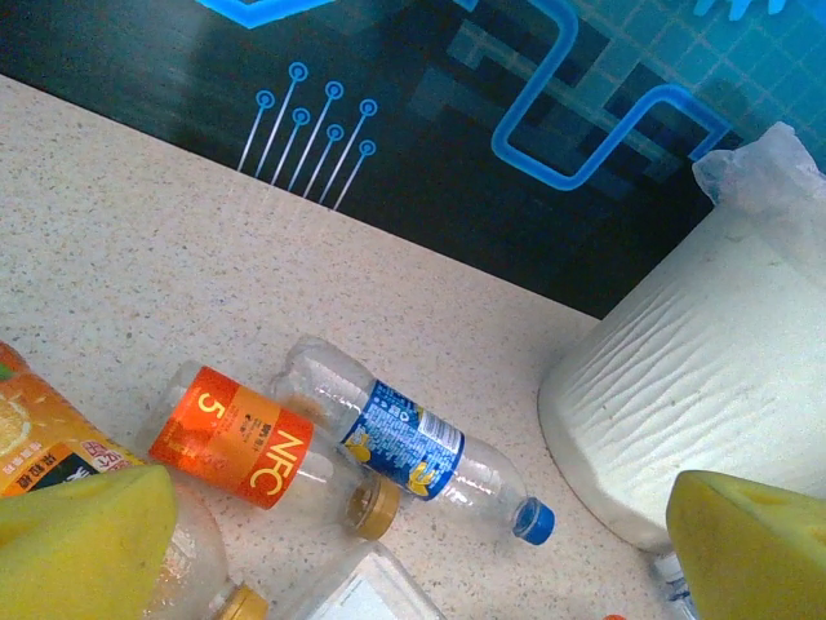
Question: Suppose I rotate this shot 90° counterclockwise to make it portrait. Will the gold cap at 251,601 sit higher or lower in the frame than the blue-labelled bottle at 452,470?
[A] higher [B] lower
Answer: B

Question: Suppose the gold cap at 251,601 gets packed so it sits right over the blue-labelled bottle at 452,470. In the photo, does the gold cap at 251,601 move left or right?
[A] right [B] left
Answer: A

